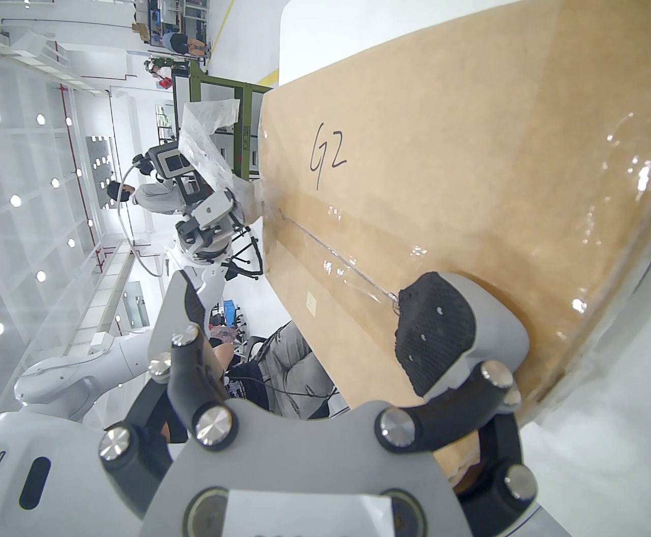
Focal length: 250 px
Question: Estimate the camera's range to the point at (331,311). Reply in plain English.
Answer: Around 19.6 centimeters.

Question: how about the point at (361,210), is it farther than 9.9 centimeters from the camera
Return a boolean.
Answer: True

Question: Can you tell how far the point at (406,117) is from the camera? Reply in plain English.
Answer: That's 10.7 centimeters.

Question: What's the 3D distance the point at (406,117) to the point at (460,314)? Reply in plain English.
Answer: About 8.9 centimeters apart.

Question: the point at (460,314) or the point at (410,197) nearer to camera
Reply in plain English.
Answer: I'd say the point at (460,314).

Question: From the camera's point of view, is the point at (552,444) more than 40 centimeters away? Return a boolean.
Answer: False

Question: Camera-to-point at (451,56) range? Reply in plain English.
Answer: 8.6 centimeters from the camera.

